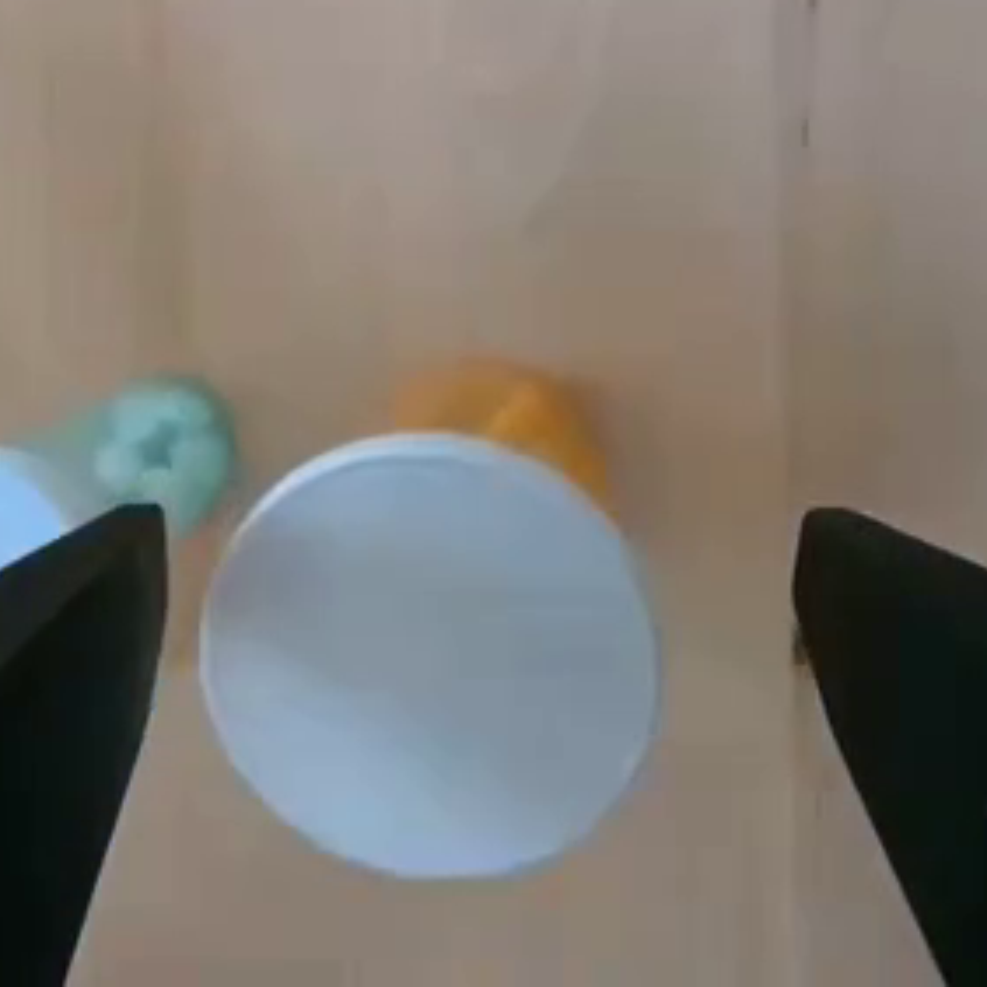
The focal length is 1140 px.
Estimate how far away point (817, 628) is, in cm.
10.3
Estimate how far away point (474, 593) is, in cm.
10.6
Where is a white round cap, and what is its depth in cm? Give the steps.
Position in the image: (432, 656)
Opposite edges: (201, 656), (656, 656)
Span in the image = 656 - 201 = 455 px
True span: about 4.4 cm
Distance = focal length * true span / span in the image = 1140 * 4.4 / 455 = 11.0 cm
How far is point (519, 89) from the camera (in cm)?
16.5
